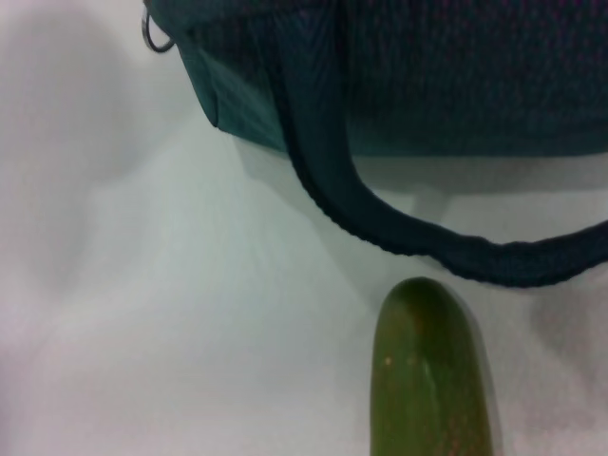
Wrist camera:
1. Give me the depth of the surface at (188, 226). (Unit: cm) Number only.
29.1
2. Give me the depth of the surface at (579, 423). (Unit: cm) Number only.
23.9
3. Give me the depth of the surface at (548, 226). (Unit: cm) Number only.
26.6
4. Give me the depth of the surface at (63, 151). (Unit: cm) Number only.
31.4
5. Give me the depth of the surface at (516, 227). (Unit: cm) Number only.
26.8
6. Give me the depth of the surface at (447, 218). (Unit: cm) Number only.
27.3
